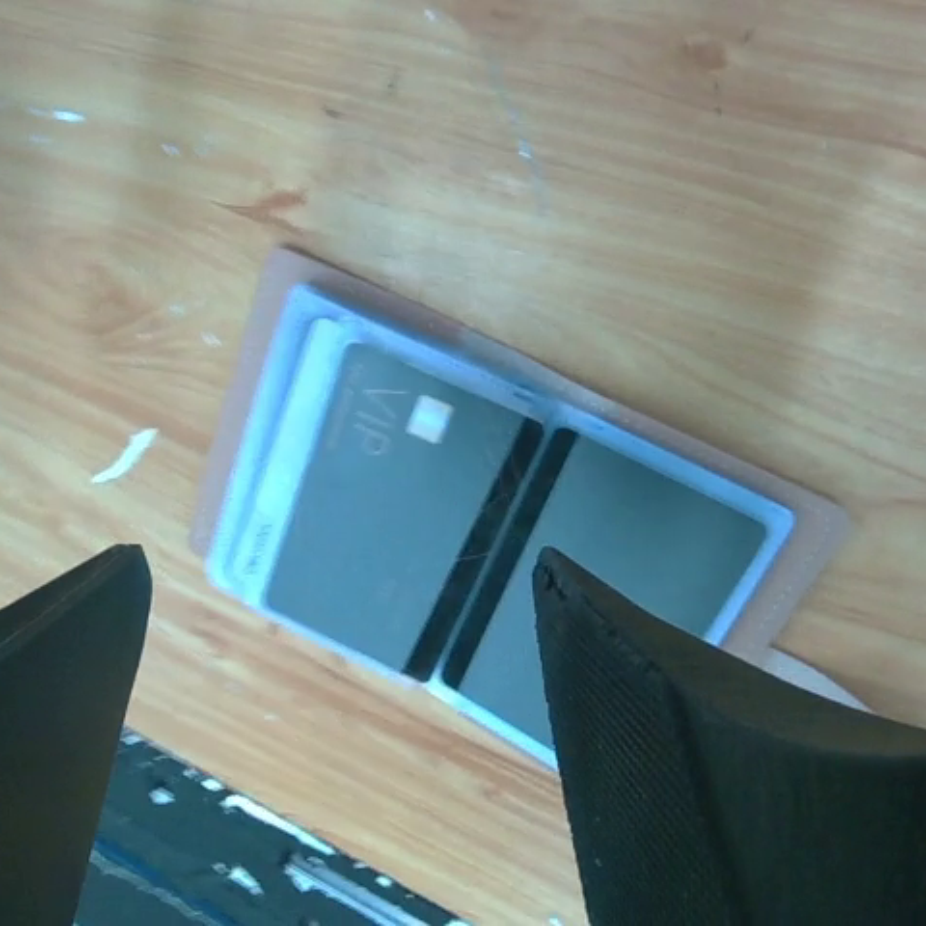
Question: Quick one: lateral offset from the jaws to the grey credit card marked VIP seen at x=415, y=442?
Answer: 1.9cm to the right

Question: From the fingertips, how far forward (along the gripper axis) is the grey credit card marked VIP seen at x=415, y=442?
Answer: 5.9cm

